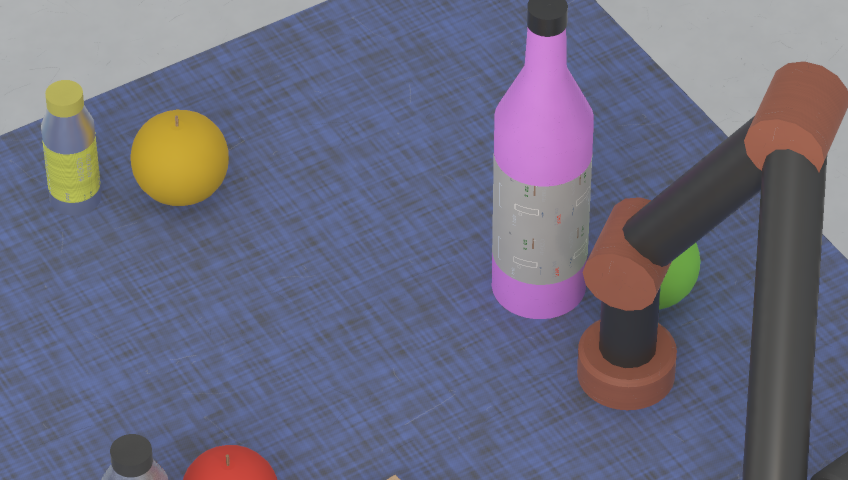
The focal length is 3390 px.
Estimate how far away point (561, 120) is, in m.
2.552
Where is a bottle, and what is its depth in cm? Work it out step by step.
Location: (542, 176)
Edge pixels: (494, 158), (591, 160)
Apparent size = sqrt((591 - 494)**2 + (160 - 158)**2) = 97 px
Real size ~ 7.4 cm
Distance from the camera = focal length * real size / apparent size = 3390 * 7.4 / 97 = 258.6 cm
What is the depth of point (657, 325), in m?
2.600
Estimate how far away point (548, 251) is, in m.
2.638
